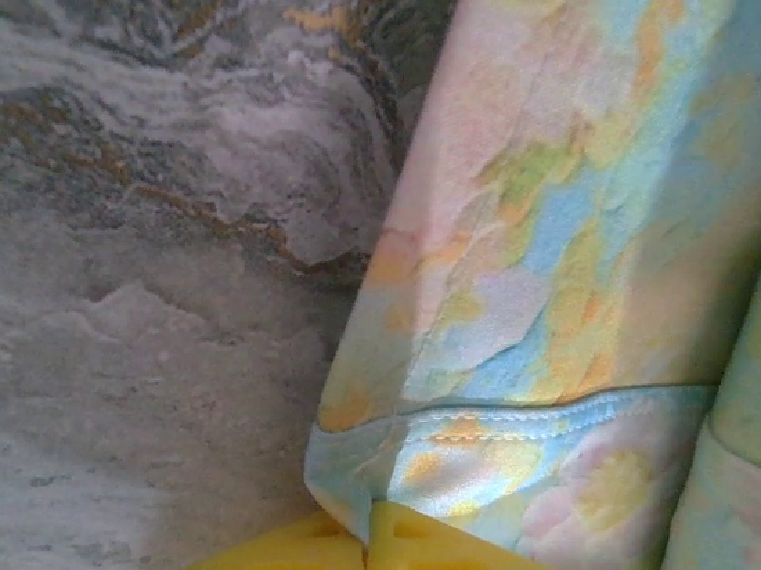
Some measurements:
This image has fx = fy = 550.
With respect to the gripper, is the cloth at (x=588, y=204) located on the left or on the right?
Right, I think.
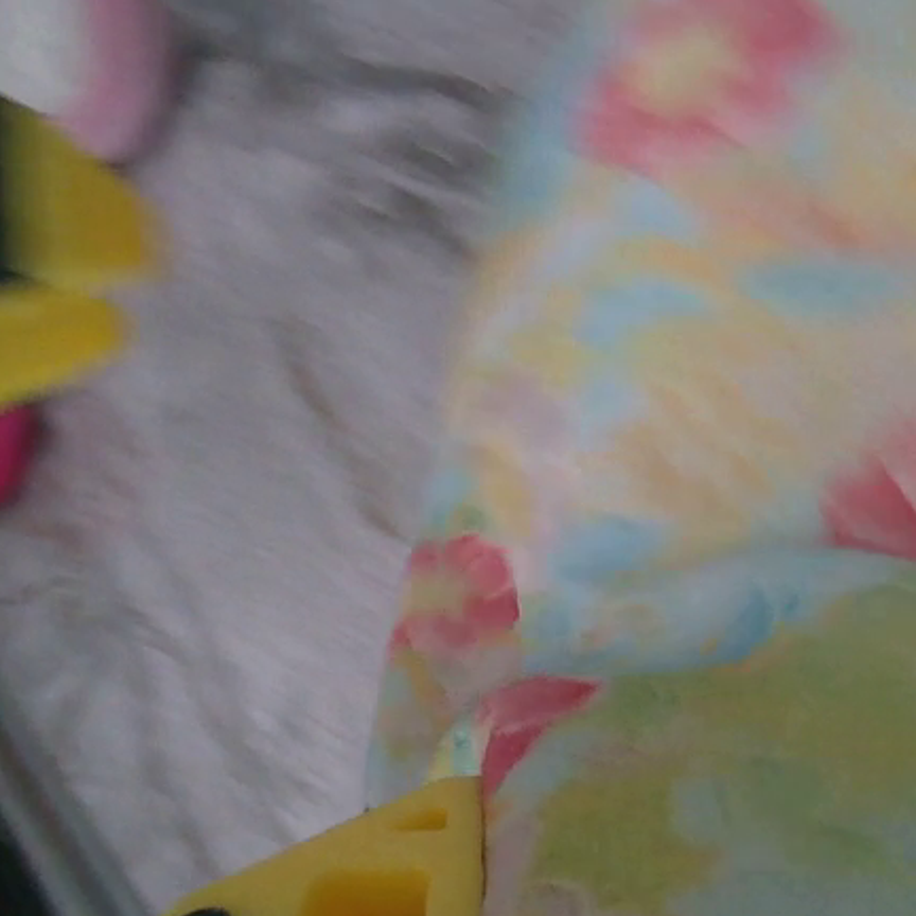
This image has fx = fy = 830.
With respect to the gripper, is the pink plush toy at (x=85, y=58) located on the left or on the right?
Left, I think.
